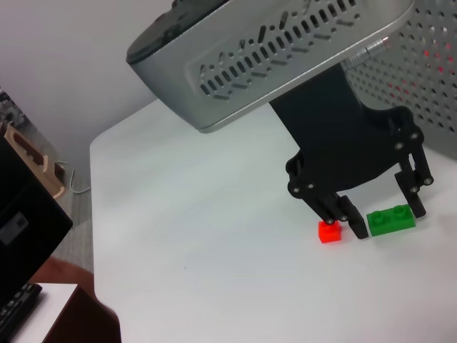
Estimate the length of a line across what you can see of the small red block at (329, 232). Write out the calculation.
Physical size ~ 1.7 cm
Edges: (318, 232), (340, 232)
Size in pixels = 340 - 318 = 22 px
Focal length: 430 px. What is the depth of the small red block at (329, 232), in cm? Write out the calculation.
Distance from the camera = focal length * physical size / size in pixels = 430 * 1.7 / 22 = 33.2 cm
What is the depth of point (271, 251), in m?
0.362
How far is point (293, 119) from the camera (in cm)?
23.2
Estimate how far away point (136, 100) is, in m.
0.769
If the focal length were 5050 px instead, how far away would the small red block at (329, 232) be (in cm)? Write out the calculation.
Distance from the camera = focal length * physical size / size in pixels = 5050 * 1.7 / 22 = 390.2 cm
